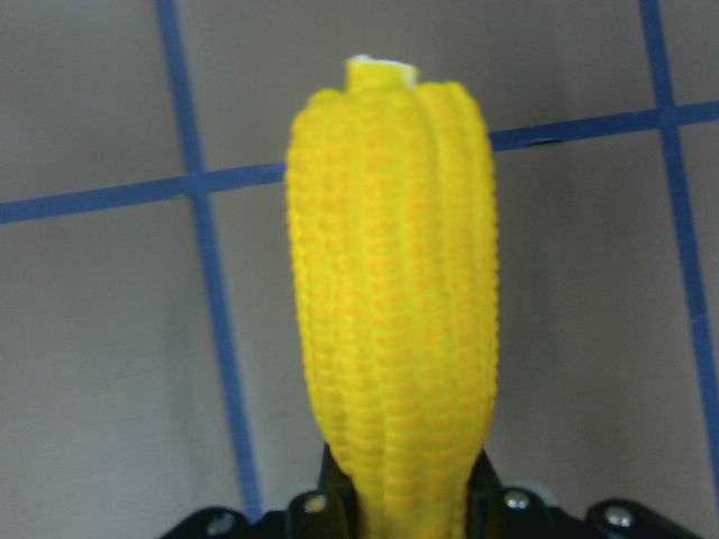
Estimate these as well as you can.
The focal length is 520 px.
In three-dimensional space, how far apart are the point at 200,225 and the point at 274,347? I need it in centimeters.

The distance is about 7cm.

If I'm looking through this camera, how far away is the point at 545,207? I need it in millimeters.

Approximately 273mm.

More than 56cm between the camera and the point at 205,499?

no

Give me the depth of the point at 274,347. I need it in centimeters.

27cm.

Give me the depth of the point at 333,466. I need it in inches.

Estimated at 5in.

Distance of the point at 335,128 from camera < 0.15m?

yes

